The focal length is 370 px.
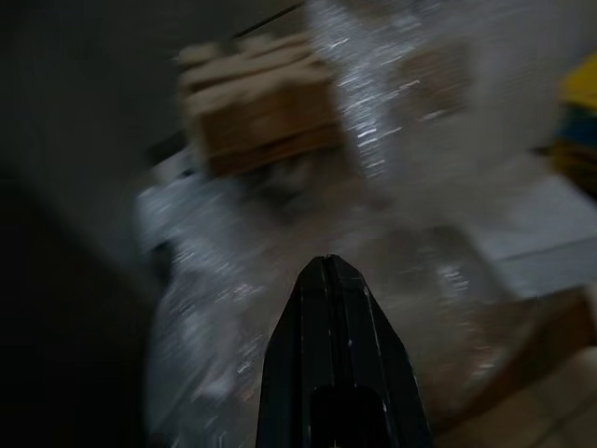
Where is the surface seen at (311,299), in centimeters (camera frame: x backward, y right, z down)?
(-8.5, 0.2, 1.7)

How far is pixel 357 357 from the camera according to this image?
0.070m

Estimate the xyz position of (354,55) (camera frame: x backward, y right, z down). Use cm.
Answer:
(-37.9, 5.4, -17.4)

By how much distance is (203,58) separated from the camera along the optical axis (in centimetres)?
52.0

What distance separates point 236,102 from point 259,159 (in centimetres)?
6.3

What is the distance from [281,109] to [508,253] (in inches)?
11.40

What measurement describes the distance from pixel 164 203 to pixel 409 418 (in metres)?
0.525

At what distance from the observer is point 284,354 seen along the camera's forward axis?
0.257 feet

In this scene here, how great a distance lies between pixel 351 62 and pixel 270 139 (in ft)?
0.372

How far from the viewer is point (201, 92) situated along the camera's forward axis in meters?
0.426

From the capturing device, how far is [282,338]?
0.084m

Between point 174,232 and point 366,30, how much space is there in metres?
0.320

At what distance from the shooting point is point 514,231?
425mm

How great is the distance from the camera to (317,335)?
0.076 m

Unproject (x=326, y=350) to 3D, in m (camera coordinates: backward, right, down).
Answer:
(-0.072, 0.005, 0.024)

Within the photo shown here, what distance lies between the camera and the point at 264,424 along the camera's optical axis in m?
0.065

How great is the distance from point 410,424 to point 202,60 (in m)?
0.548

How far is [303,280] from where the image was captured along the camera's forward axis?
92 millimetres
